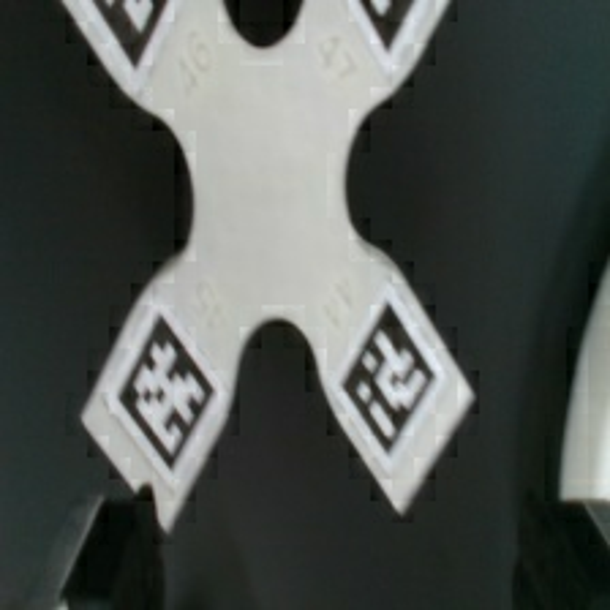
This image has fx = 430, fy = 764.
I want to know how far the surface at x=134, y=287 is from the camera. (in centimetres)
15.8 centimetres.
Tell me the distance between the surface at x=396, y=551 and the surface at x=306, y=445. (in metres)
0.047 metres.
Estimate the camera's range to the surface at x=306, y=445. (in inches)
6.8 inches.
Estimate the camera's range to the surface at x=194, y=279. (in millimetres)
119 millimetres.
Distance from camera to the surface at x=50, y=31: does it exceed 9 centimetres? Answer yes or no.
Yes.
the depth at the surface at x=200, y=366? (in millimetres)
123 millimetres.
